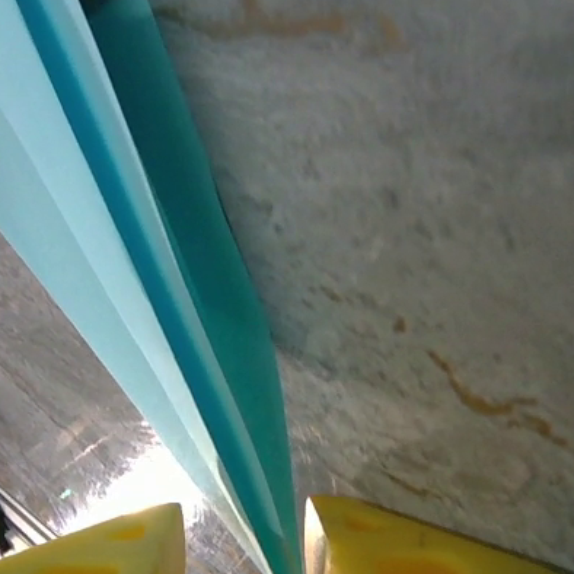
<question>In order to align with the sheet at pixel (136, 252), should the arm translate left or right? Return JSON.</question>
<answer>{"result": "left"}</answer>
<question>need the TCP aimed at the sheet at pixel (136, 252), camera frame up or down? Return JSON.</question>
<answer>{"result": "up"}</answer>
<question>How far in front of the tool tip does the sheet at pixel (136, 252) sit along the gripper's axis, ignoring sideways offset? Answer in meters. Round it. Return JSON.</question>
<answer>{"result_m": 0.01}</answer>
